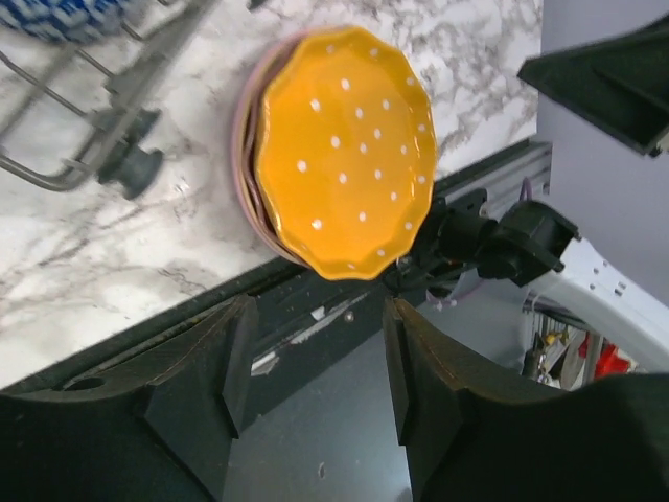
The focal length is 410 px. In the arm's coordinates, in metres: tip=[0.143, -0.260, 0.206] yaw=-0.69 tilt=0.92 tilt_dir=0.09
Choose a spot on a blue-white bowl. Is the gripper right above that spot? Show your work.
Blue-white bowl: at (82, 21)
Spot straight below the gripper: (140, 226)
Error right in the picture ≈ -0.026 m
Error up in the picture ≈ 0.117 m
Picture right, in the arm's axes = (cos(yaw), sin(yaw)) = (cos(-0.69), sin(-0.69)) = (0.771, -0.637)
Picture up, in the arm's axes = (-sin(yaw), cos(yaw)) = (0.637, 0.771)
Move = error right × picture right + error up × picture up = -0.026 × (0.771, -0.637) + 0.117 × (0.637, 0.771) = (0.054, 0.107) m
Goal = tip + move = (0.143, -0.260) + (0.054, 0.107) = (0.197, -0.153) m
Length of the move = √(0.054² + 0.107²) = 0.120 m
Lined up (within 0.02 m)? 0.120 ≥ 0.02, so no
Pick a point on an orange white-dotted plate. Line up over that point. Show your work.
Orange white-dotted plate: at (347, 151)
Spot straight below the gripper: (140, 226)
Error right in the picture ≈ 0.152 m
Error up in the picture ≈ 0.048 m
Picture right, in the arm's axes = (cos(yaw), sin(yaw)) = (cos(-0.69), sin(-0.69)) = (0.771, -0.637)
Picture up, in the arm's axes = (-sin(yaw), cos(yaw)) = (0.637, 0.771)
Move = error right × picture right + error up × picture up = 0.152 × (0.771, -0.637) + 0.048 × (0.637, 0.771) = (0.148, -0.060) m
Goal = tip + move = (0.143, -0.260) + (0.148, -0.060) = (0.291, -0.320) m
Length of the move = √(0.148² + (-0.060)²) = 0.160 m
Lined up to begin with (within 0.02 m)? 0.160 ≥ 0.02, so no
